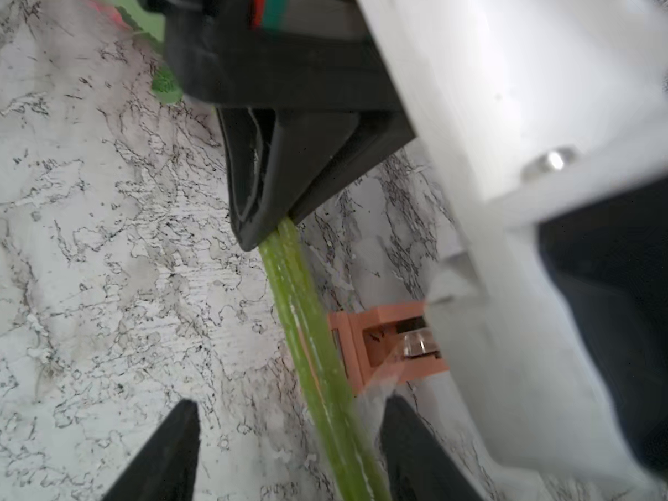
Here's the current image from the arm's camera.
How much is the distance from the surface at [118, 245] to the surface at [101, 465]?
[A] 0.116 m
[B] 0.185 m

A

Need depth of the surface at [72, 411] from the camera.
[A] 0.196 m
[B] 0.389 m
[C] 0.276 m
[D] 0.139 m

A

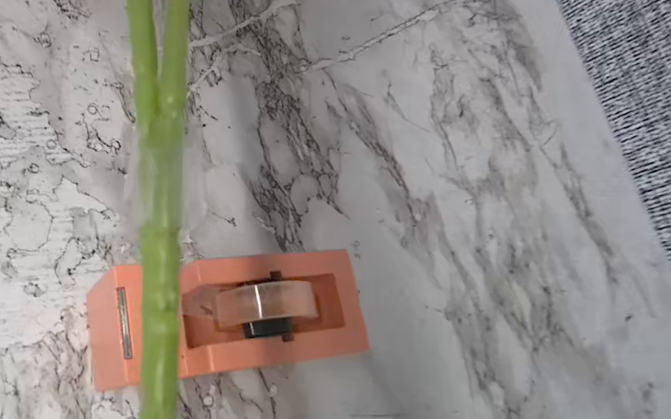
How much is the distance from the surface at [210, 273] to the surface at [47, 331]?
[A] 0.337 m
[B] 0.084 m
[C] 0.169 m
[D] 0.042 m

B

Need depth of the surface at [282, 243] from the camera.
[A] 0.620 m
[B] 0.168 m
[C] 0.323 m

C

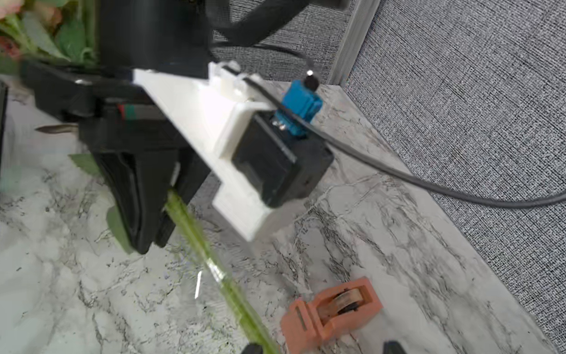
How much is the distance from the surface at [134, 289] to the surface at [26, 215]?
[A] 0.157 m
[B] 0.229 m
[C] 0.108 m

A

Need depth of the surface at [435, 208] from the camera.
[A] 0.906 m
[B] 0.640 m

B

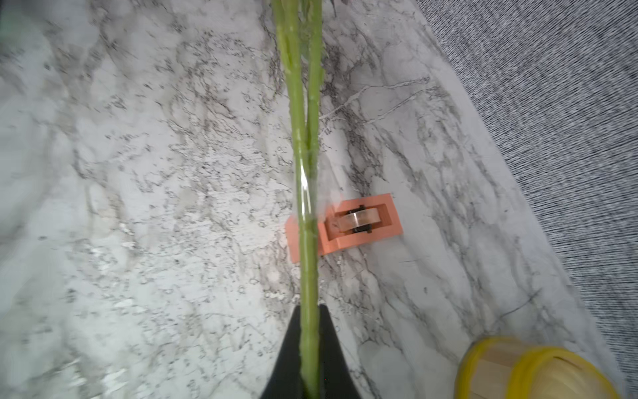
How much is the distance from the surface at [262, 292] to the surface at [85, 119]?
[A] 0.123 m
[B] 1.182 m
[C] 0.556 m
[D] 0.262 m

D

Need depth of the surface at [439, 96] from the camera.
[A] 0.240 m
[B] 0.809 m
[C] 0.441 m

C

